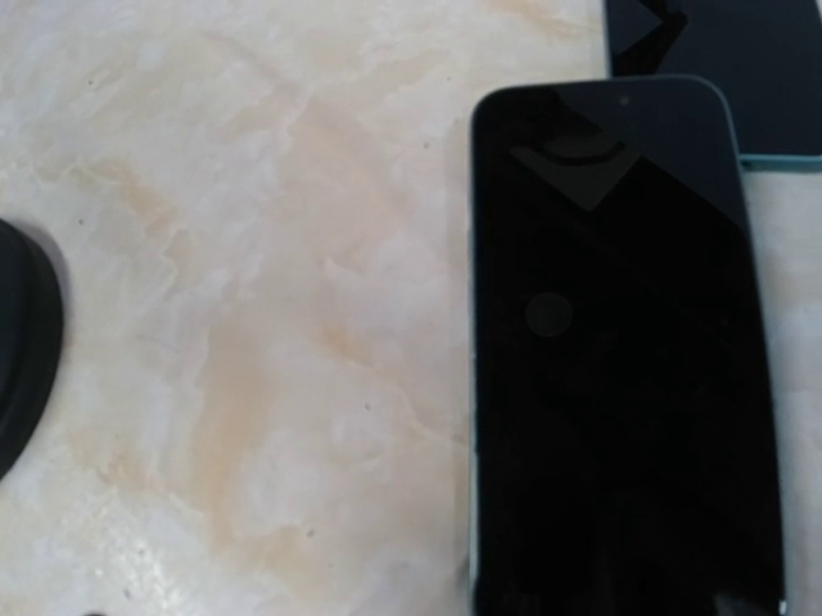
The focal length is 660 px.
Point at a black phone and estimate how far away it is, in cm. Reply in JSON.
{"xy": [626, 478], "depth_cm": 13.8}
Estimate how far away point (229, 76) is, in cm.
22.8
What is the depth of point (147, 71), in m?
0.24
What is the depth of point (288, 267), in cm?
19.0
